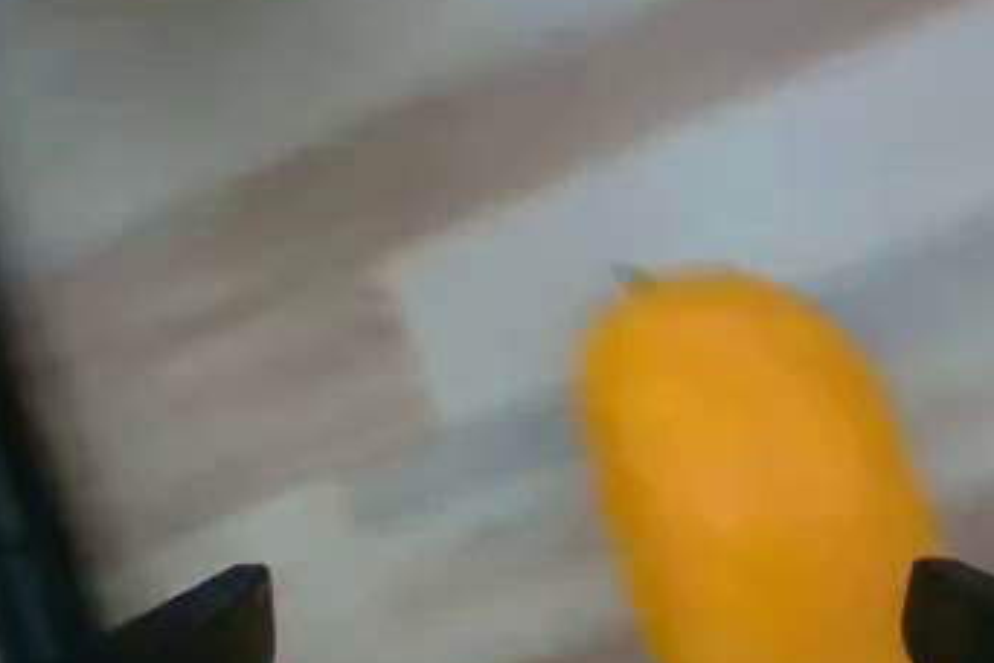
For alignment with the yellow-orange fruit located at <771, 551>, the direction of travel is right.
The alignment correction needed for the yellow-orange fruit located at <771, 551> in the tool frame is 41 mm to the right and 25 mm down.
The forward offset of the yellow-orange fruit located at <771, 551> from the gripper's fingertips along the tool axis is 66 mm.
